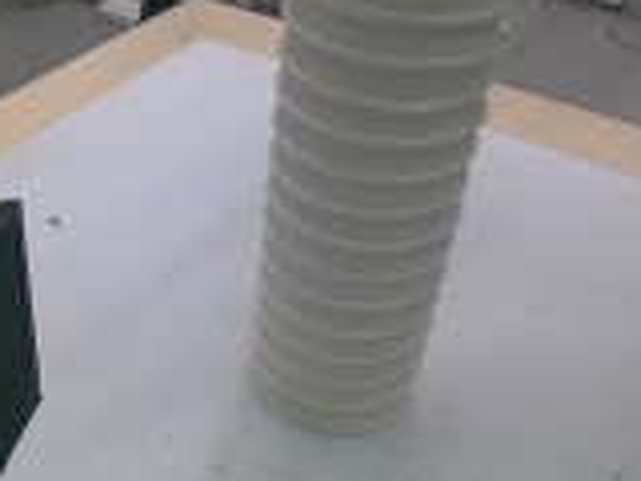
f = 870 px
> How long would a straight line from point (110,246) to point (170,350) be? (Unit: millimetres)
My estimate is 88 millimetres.
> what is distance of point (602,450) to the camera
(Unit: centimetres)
It's 39.4 centimetres away.
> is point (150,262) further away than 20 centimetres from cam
yes
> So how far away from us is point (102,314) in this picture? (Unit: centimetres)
42.6 centimetres, roughly.
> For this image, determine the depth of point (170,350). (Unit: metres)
About 0.412 metres.
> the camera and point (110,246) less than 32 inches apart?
yes
